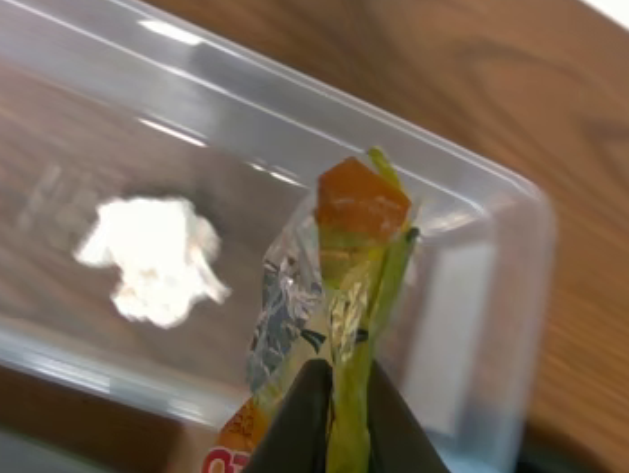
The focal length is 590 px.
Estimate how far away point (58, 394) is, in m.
0.26
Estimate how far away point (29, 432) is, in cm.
25.7
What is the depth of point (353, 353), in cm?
8.2
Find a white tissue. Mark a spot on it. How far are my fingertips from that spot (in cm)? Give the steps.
Where the fingertips would meet: pixel (339, 389), depth ~ 9.5 cm
White tissue: pixel (150, 238), depth ~ 25.6 cm
Forward = object depth - fingertip depth = 25.6 - 9.5 = 16.1 cm
Right of the fingertips ~ -8.4 cm
Down from the fingertips ~ -0.9 cm
Straight-line distance = sqrt(forward**2 + right**2 + down**2) = sqrt(16.1**2 + (-8.4)**2 + (-0.9)**2) = 18.2 cm
